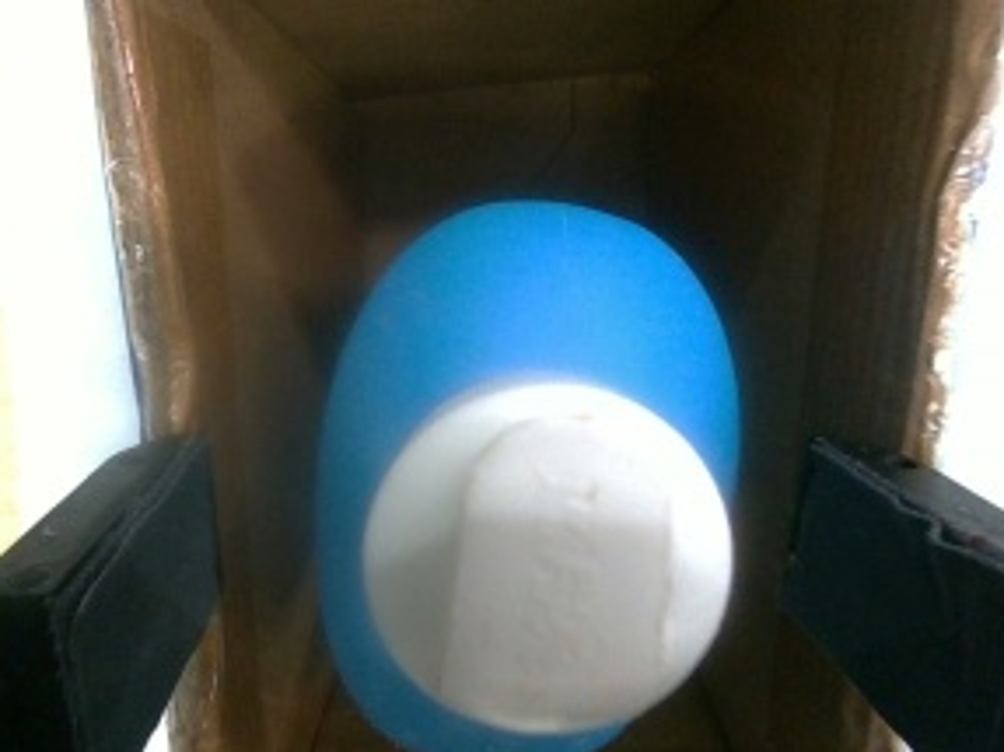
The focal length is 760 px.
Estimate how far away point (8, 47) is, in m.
0.26
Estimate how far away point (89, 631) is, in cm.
6.4
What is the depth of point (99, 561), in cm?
6.7
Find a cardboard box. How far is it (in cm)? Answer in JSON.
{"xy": [753, 124], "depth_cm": 14.0}
